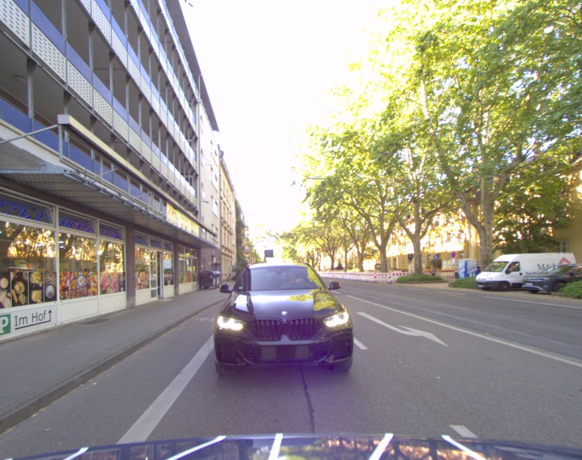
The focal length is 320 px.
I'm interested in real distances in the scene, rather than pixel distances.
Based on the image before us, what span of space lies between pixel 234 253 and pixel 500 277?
37.9 m

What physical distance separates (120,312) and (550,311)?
1492 cm

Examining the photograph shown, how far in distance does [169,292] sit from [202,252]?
8.21 m

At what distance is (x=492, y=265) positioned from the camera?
2221 cm

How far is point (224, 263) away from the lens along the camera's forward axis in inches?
1541

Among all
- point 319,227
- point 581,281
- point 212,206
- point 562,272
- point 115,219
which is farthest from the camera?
point 319,227

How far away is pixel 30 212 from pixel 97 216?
1.90 meters

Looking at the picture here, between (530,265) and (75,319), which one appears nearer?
(75,319)

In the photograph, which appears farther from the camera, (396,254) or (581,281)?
(396,254)

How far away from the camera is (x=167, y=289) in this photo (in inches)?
644

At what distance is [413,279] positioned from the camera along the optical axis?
33451 millimetres

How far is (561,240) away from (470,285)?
611 inches

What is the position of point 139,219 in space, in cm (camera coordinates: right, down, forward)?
(-475, -30, 1008)

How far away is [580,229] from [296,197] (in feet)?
181

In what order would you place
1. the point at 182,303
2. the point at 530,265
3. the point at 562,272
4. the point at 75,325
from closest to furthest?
the point at 75,325 → the point at 182,303 → the point at 562,272 → the point at 530,265

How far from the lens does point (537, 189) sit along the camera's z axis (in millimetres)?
30475

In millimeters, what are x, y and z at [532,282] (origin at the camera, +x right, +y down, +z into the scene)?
(13254, 2964, 18135)

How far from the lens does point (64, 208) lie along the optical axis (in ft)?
26.2

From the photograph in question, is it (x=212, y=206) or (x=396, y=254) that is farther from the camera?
(x=396, y=254)

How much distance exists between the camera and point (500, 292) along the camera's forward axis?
2104cm

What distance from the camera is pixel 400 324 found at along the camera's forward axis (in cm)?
922

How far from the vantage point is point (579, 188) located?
3064 centimetres

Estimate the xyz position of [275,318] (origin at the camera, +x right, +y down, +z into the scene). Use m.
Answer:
(-0.22, 1.16, 4.10)
